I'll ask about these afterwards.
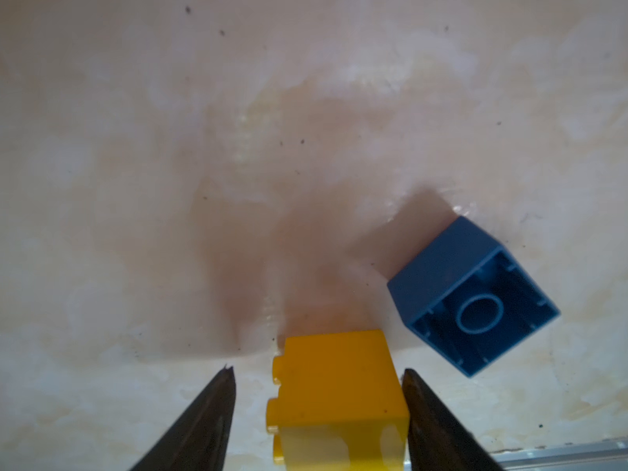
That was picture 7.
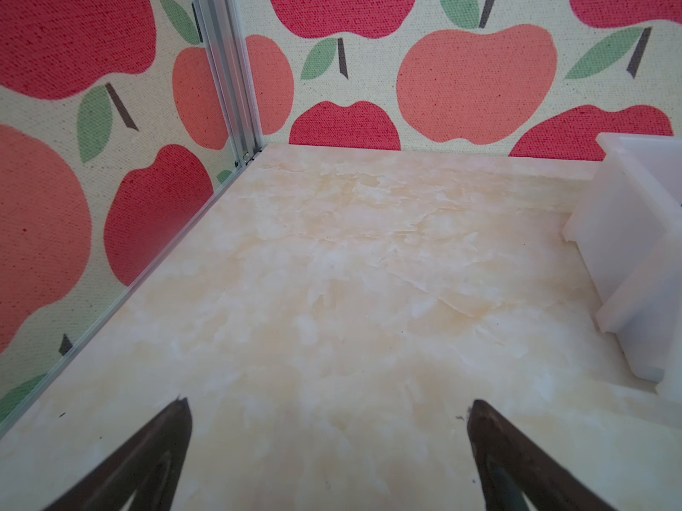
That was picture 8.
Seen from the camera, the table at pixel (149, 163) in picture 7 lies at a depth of 3.0 inches.
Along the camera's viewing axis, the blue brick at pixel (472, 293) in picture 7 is 2.9 inches out.
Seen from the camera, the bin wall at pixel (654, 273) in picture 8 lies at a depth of 6.5 inches.
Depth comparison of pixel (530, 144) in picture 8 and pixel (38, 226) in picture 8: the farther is pixel (530, 144) in picture 8.
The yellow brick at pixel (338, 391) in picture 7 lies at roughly 3.4 inches from the camera.
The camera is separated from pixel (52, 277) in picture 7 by 3.7 inches.
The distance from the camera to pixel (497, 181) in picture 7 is 3.2 inches.
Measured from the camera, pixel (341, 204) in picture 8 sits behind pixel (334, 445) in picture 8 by 6.4 inches.
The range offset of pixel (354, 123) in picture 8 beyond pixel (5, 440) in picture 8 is 11.1 inches.
